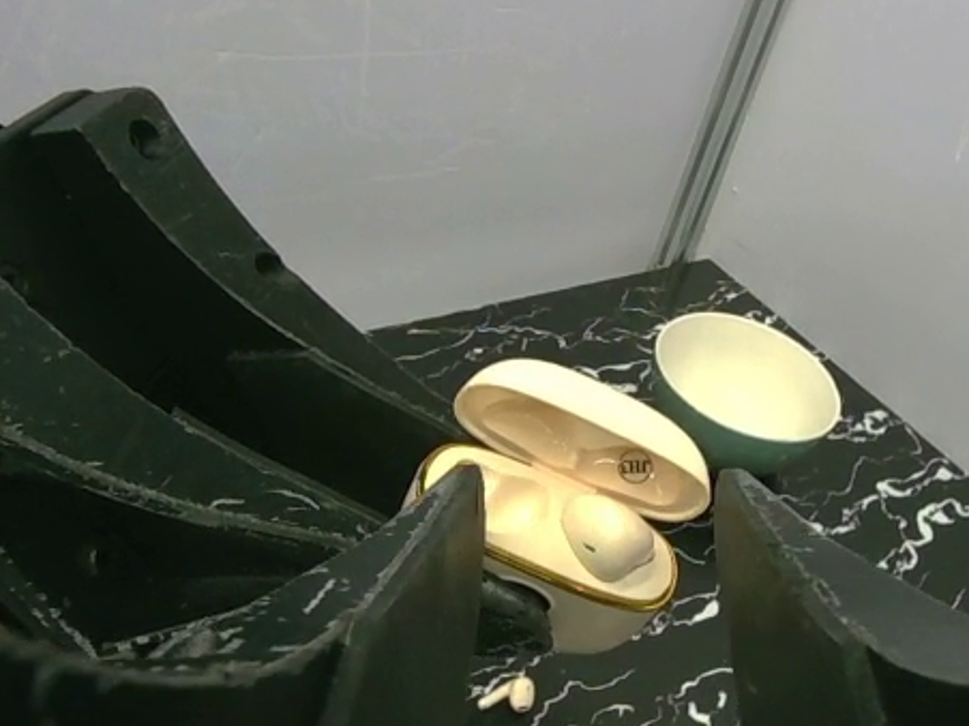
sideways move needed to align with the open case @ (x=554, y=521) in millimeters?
The side-to-side move that centers the gripper on the open case is 7 millimetres to the left.

